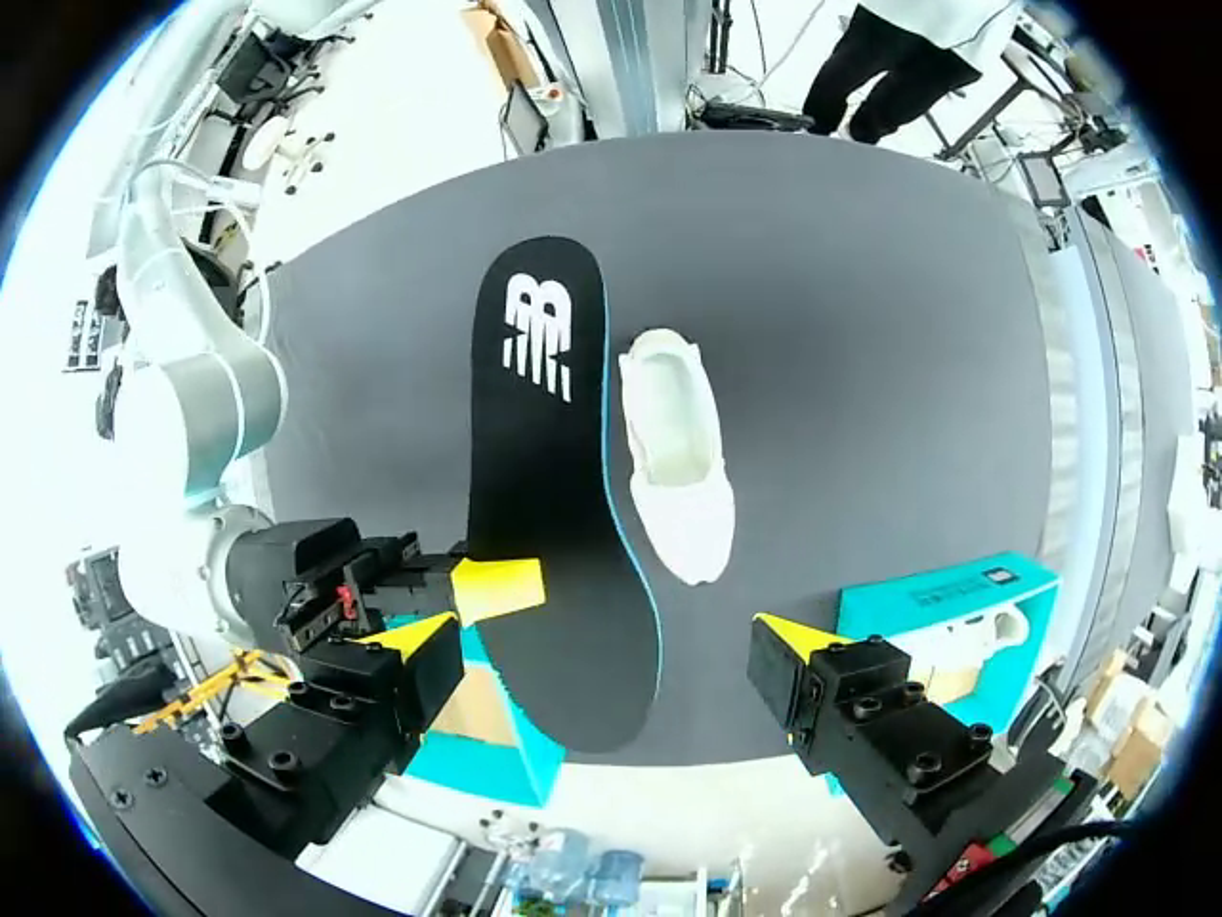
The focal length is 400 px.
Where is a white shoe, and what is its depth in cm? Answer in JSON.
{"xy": [680, 486], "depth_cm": 32.1}
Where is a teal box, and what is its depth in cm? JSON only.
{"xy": [455, 759], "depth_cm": 53.6}
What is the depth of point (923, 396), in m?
0.417
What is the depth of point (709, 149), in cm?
41.6
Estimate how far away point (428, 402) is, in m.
0.522
